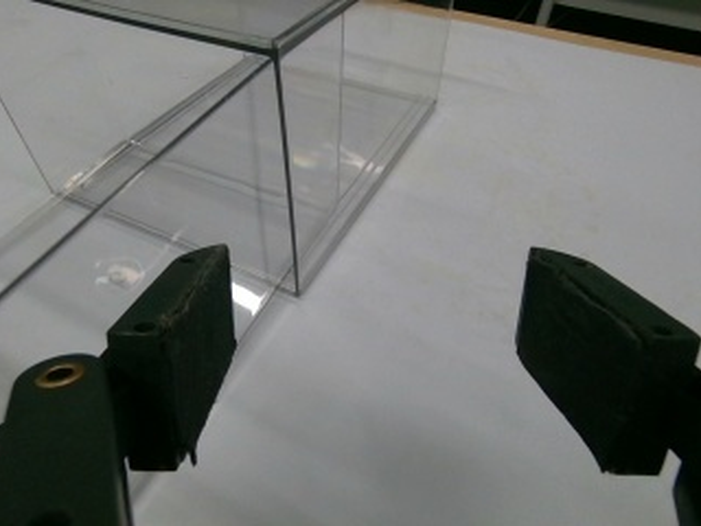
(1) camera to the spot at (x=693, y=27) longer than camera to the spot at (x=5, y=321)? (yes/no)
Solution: yes
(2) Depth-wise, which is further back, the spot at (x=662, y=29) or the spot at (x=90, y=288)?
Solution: Of the spot at (x=662, y=29) and the spot at (x=90, y=288), the one sitting further away is the spot at (x=662, y=29).
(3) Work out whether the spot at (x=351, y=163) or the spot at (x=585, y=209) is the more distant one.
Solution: Of the spot at (x=351, y=163) and the spot at (x=585, y=209), the camera is farther from the spot at (x=585, y=209).
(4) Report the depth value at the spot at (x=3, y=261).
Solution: The camera is separated from the spot at (x=3, y=261) by 8.8 inches.
